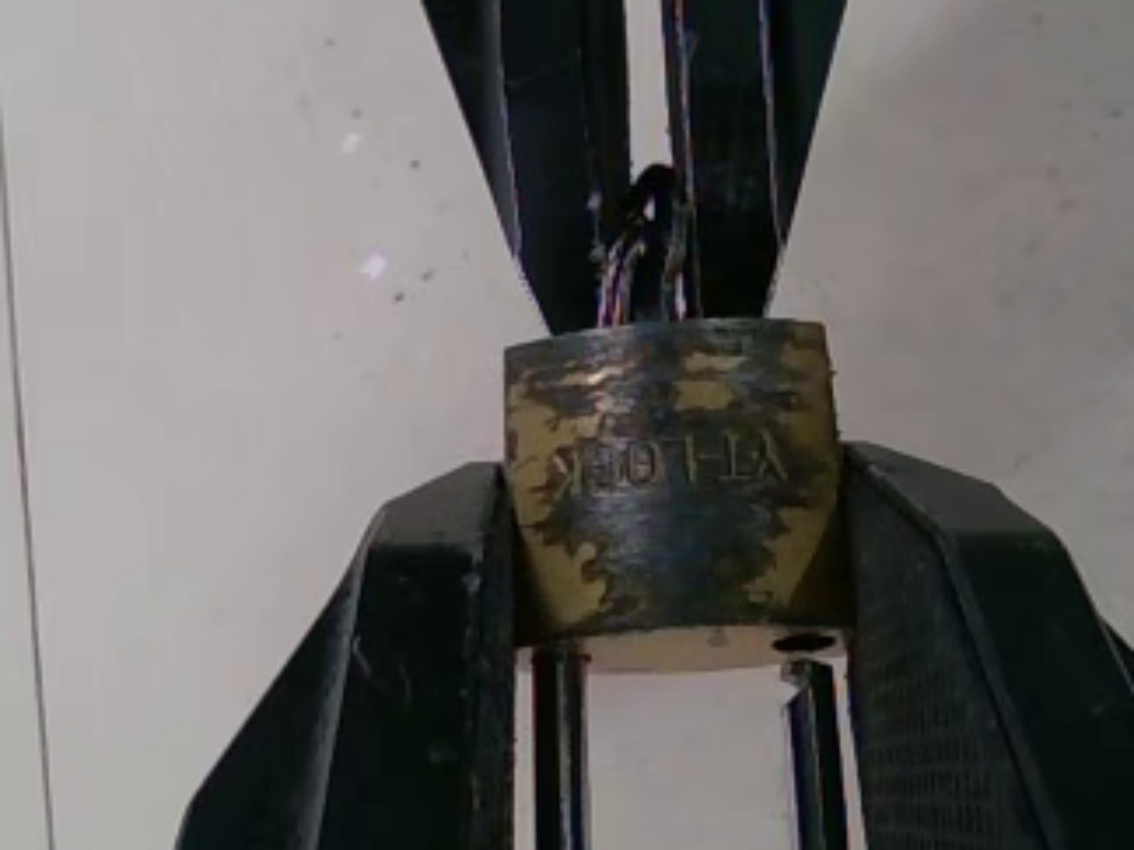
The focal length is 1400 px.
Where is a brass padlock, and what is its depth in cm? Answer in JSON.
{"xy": [673, 456], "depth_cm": 8.9}
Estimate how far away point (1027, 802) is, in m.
0.061
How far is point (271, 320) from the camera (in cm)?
27.2
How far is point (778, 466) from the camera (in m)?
0.090
